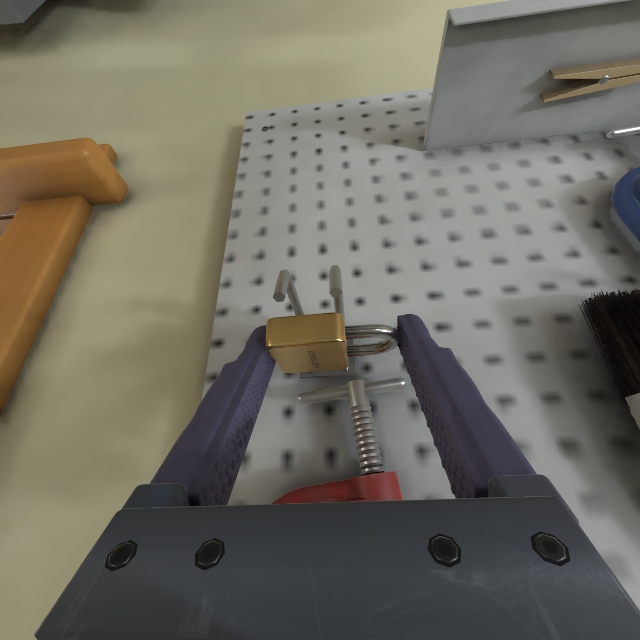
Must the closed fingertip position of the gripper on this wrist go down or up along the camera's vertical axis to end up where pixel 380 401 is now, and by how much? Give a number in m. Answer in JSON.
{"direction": "down", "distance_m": 0.041}

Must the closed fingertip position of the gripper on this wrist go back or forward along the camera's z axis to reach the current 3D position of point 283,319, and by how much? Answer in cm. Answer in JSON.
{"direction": "back", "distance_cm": 2.3}

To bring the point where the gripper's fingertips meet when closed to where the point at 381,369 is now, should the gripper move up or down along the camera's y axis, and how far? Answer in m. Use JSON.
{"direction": "down", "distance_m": 0.023}

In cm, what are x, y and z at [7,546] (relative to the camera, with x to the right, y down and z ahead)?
(-19.0, 13.8, 19.7)

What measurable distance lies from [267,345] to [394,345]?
0.199 feet

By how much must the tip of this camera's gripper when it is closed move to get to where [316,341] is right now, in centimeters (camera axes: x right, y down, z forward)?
(-1.0, 0.2, -2.9)

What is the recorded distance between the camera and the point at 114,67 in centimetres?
51.7

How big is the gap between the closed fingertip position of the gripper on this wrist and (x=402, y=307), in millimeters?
75

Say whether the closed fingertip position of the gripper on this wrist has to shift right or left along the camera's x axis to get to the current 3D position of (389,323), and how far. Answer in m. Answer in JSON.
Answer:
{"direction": "right", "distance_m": 0.038}

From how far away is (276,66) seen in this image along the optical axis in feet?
1.509

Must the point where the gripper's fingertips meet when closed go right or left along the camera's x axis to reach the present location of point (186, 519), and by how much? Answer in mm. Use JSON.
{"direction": "left", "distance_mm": 33}

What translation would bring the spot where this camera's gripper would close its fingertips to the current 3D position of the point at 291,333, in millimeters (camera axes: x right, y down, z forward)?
(-21, -2, -26)

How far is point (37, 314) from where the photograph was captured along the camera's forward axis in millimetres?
271

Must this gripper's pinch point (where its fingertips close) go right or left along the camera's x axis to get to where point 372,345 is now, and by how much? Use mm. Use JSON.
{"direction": "right", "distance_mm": 18}

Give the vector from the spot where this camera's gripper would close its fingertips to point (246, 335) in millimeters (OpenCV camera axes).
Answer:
(-60, 3, 57)

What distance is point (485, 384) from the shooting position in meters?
0.191

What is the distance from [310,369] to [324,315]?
39 mm

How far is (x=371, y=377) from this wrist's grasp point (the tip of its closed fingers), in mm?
49

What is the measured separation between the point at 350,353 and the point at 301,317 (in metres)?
0.037

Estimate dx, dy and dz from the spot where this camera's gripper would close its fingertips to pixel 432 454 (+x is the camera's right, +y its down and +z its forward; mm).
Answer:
(53, 66, 8)
